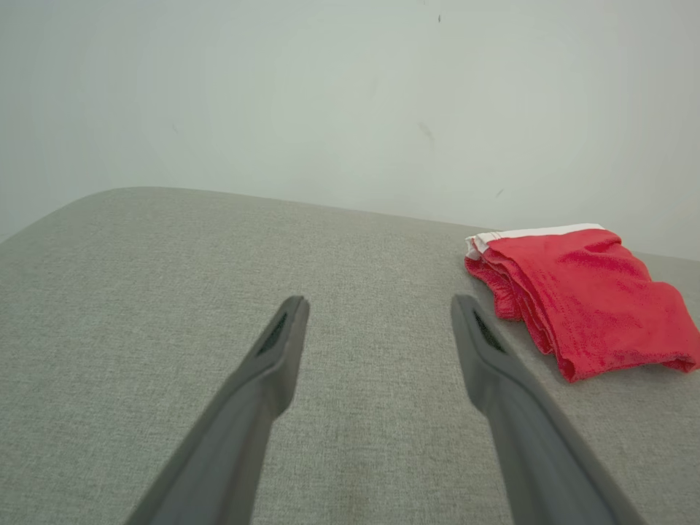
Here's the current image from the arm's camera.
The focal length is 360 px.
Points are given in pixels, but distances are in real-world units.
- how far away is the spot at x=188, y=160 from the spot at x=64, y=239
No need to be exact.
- 0.37 metres.
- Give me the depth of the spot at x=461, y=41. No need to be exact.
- 0.56 metres.
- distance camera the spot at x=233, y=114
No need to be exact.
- 0.63 metres.
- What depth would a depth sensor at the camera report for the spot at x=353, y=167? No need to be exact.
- 0.66 metres.
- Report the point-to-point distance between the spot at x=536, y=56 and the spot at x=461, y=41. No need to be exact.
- 0.13 metres.
